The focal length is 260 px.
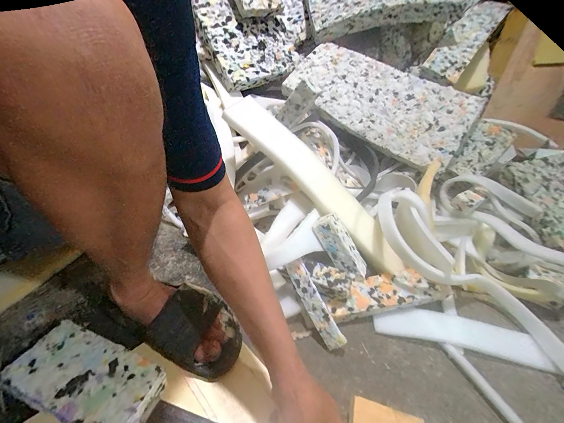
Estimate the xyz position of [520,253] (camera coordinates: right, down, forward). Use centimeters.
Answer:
(58.1, 10.2, 63.8)

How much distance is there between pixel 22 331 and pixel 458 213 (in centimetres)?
94.1

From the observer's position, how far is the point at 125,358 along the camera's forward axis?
36.9 centimetres

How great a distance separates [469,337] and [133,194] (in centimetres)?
59.3

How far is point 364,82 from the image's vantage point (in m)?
0.750

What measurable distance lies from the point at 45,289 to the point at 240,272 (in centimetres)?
44.4

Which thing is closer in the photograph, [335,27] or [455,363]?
[455,363]

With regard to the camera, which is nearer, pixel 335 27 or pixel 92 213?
pixel 92 213

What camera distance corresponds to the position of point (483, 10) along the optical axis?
2.811ft

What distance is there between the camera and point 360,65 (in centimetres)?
76.6

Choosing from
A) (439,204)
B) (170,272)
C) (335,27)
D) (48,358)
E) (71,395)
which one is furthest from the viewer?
(335,27)

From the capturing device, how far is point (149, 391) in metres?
0.340

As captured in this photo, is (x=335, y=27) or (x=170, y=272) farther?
(x=335, y=27)

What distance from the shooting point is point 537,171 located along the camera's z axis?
2.247 ft

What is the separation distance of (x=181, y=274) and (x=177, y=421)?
11.31 inches

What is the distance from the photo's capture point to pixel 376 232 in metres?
0.619

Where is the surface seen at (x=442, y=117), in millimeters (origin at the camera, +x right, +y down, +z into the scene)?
(428, -251, 698)

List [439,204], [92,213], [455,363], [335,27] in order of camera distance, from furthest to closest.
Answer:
[335,27]
[439,204]
[455,363]
[92,213]

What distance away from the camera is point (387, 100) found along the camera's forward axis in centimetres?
73.4

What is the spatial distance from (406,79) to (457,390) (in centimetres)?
73.1

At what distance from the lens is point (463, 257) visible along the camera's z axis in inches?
24.61

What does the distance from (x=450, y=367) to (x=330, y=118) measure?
63.2 cm

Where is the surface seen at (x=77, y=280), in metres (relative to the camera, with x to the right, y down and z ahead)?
(-0.408, 0.138, 0.522)
